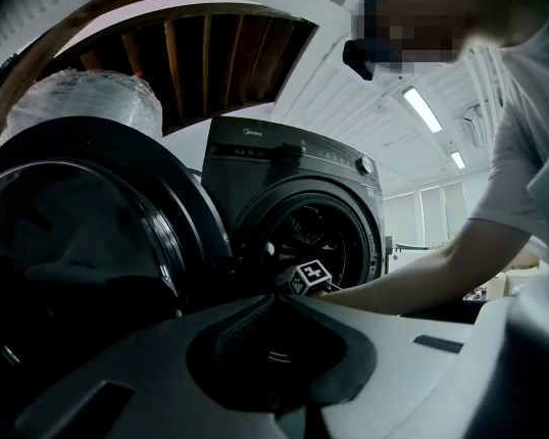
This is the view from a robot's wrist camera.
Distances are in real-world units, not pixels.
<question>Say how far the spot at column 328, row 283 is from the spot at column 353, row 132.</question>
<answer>My estimate is 330.9 cm.</answer>
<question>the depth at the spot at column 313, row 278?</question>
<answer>That's 34.6 cm.</answer>
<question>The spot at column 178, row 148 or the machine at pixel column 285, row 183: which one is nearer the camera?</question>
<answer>The machine at pixel column 285, row 183 is closer.</answer>
